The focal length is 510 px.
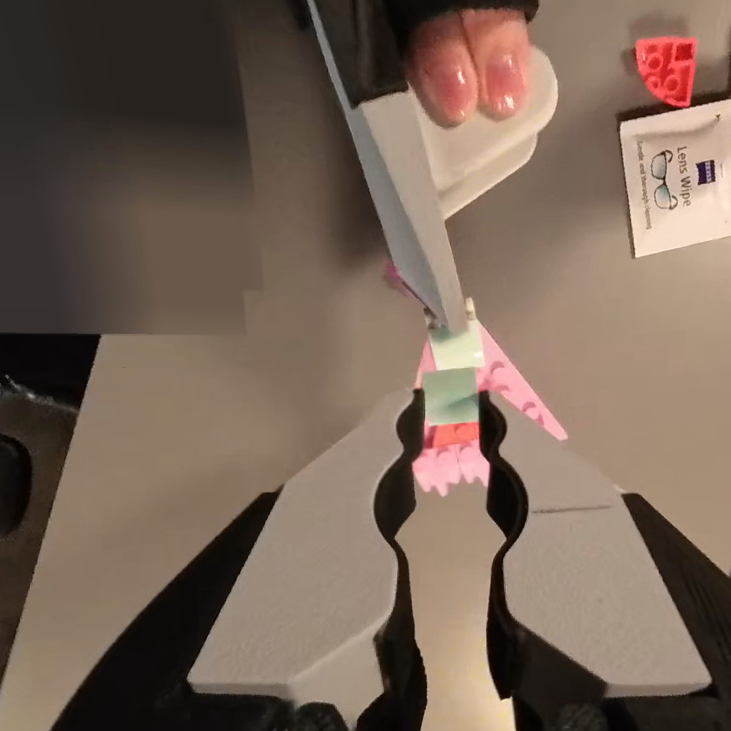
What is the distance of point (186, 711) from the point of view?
2.37 inches

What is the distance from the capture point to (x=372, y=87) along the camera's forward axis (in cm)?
13.7

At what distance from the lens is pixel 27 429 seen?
0.984 metres

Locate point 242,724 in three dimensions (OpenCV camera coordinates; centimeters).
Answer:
(-1.4, 4.3, 5.7)

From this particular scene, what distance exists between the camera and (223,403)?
0.247m

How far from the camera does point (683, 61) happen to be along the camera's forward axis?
21.2 centimetres

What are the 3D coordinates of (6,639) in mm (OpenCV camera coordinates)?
(-638, 514, 992)

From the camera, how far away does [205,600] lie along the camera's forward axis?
0.249ft

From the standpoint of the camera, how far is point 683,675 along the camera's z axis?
53 millimetres

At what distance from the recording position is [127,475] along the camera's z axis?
0.831ft

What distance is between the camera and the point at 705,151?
0.216 meters
